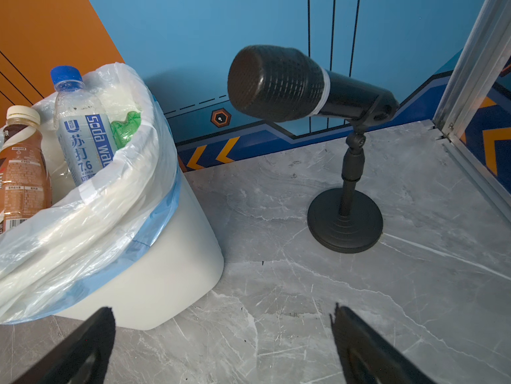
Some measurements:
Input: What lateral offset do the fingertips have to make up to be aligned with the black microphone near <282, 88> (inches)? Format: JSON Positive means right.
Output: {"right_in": 1.5}
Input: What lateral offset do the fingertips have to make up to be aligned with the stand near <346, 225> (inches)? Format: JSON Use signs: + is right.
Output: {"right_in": 8.1}
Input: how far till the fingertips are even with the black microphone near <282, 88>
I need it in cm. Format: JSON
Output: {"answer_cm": 8.6}
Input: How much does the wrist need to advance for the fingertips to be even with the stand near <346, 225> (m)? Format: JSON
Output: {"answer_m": 0.237}
